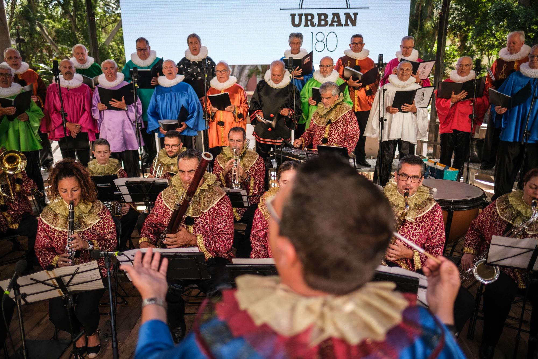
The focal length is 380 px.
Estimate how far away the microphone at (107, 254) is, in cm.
251.6
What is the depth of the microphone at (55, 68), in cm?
589.1
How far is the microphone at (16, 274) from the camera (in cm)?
240.2
